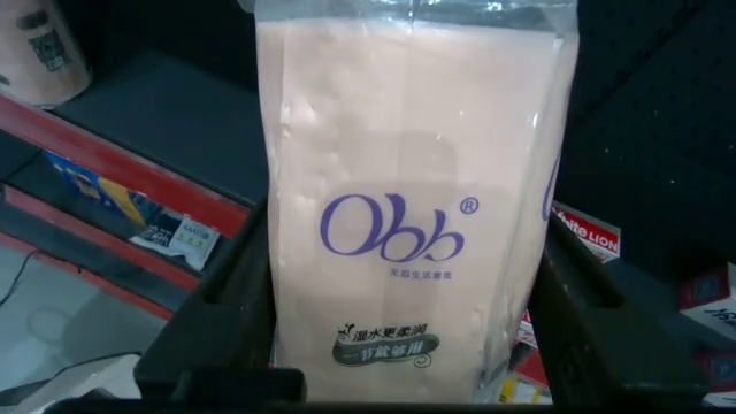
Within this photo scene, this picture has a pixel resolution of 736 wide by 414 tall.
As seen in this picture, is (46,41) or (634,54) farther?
(634,54)

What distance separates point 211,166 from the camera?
394 millimetres

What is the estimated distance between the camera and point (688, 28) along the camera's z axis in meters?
0.380

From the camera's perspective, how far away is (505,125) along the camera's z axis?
72 millimetres

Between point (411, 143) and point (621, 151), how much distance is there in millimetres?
537

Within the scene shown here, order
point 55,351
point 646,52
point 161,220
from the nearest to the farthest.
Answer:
point 646,52, point 161,220, point 55,351

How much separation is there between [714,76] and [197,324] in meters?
0.554

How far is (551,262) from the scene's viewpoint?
88 mm

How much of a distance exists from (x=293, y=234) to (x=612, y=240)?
0.423 meters

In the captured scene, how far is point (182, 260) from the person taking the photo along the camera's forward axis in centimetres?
73.6

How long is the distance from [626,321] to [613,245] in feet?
1.265

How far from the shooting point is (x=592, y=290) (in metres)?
0.082

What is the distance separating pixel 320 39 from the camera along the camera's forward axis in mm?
67

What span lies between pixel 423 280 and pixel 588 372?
35 mm

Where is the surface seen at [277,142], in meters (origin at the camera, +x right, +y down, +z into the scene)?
(-0.018, -0.014, 0.076)

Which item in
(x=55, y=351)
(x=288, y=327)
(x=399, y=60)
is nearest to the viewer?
(x=399, y=60)

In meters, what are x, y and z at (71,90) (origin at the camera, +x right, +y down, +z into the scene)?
(-0.302, -0.123, 0.383)

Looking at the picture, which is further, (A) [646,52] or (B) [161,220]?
(B) [161,220]

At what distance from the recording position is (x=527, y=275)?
0.288ft

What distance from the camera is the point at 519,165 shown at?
7.5 centimetres

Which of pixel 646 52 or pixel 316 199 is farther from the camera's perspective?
pixel 646 52

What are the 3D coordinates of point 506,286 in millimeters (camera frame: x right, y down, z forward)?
(32, 18, 85)

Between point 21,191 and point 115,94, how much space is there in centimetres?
55.0
